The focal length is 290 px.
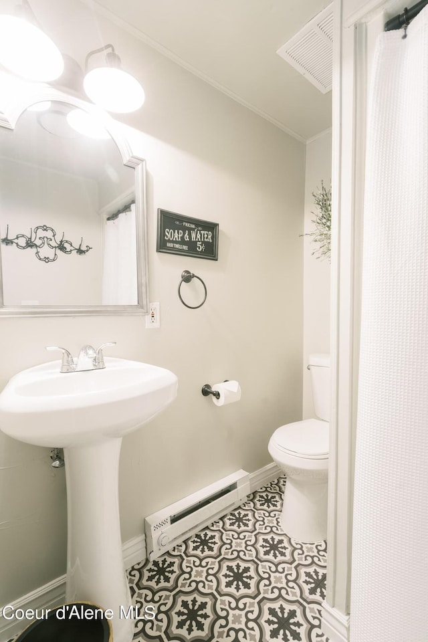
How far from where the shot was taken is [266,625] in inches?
42.0

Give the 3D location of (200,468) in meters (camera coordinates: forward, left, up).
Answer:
(1.64, 0.08, -0.83)

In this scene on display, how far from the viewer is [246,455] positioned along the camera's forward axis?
6.16 ft

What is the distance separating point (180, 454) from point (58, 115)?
1630mm

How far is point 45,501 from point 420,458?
1295 mm

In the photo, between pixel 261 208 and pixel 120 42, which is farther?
pixel 261 208

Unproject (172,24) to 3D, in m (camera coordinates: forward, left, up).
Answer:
(1.30, 0.19, 1.33)

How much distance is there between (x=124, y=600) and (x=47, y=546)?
0.37 m

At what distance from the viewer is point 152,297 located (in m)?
1.42

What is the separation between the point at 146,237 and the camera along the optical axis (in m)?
1.38

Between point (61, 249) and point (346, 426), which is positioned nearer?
point (346, 426)

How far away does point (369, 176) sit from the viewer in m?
0.82

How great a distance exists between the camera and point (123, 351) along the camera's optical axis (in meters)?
1.33

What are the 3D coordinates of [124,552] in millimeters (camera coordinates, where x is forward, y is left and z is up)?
(1328, 408, -1055)

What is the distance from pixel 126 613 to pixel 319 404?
1375 mm

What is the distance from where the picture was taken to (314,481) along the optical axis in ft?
4.73

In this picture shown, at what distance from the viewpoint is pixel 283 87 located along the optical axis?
1.69 metres

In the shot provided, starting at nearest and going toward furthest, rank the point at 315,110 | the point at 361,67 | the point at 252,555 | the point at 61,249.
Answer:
the point at 361,67, the point at 61,249, the point at 252,555, the point at 315,110

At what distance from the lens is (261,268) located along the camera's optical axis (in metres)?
1.92

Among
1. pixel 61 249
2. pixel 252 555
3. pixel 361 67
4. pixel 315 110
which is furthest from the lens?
pixel 315 110

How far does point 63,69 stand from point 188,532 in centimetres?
210

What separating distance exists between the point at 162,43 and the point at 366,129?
1.12m
